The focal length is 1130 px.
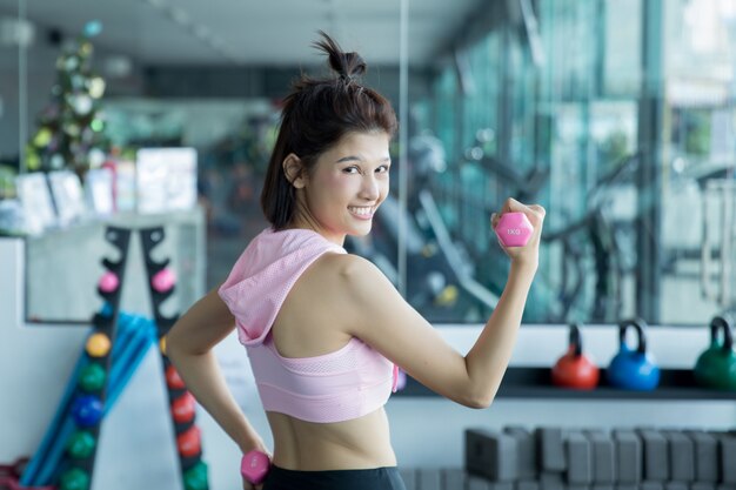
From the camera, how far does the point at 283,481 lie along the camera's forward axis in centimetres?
156

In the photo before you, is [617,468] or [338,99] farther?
[617,468]

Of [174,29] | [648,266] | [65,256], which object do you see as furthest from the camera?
[174,29]

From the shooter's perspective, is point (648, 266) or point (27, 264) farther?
point (648, 266)

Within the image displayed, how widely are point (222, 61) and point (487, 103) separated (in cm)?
164

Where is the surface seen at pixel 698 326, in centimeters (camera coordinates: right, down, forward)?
(111, 27, 379)

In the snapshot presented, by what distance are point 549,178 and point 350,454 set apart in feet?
14.4

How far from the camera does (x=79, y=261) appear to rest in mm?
4395

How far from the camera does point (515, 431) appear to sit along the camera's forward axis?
340 cm

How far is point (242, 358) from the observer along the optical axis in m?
3.63

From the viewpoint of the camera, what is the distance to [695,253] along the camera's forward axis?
4.99 m

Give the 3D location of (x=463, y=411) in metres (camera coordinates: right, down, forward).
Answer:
(0.31, 0.54, 3.67)

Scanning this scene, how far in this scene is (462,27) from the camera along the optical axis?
5926 millimetres

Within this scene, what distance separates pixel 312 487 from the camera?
152cm

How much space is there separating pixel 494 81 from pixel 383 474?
15.2 ft

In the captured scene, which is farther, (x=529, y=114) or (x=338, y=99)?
(x=529, y=114)

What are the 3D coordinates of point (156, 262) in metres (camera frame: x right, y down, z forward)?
(-0.64, 0.05, 3.45)

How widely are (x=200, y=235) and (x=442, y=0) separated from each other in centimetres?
175

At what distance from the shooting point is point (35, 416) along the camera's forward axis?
374cm

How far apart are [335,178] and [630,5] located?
4.23m

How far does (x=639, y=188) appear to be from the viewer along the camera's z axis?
5.45 m

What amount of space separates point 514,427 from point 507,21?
2961mm

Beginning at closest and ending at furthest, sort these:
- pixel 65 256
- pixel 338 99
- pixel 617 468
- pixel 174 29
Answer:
pixel 338 99, pixel 617 468, pixel 65 256, pixel 174 29
